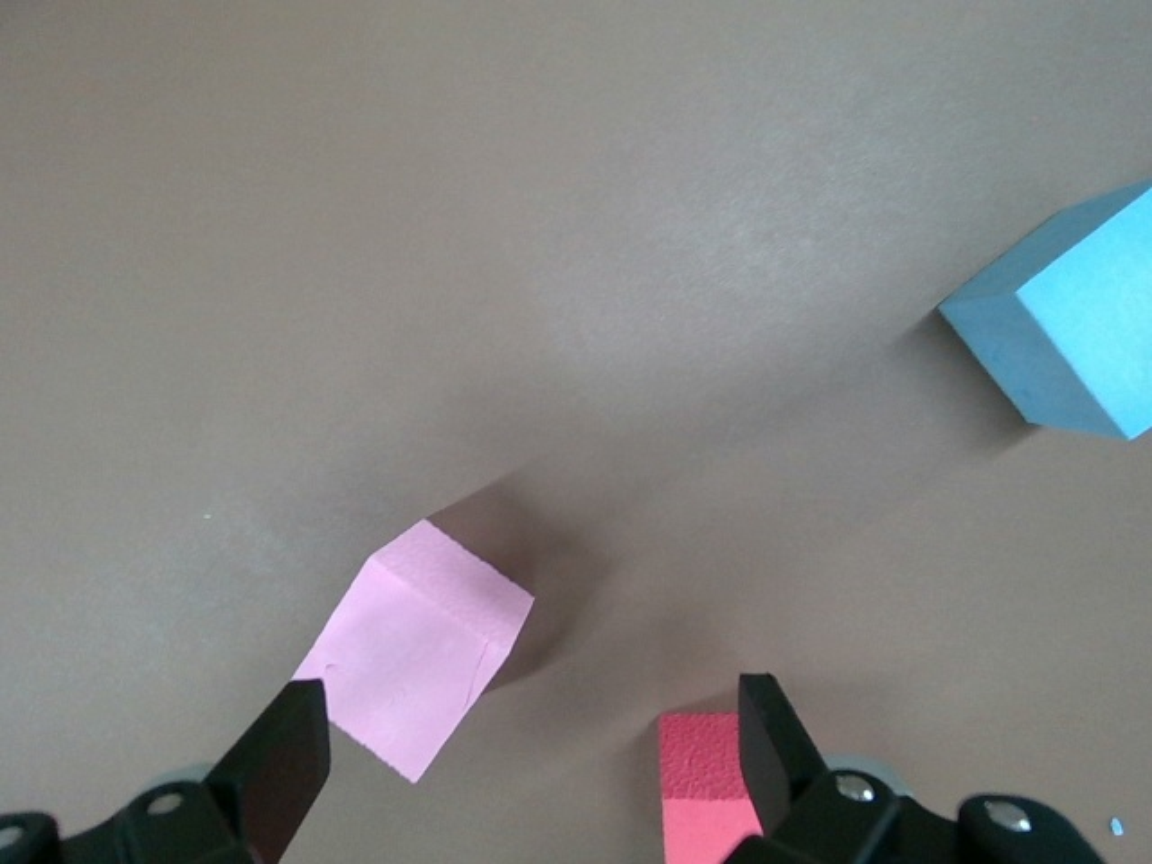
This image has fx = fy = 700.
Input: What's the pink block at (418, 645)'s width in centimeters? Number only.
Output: 6.0
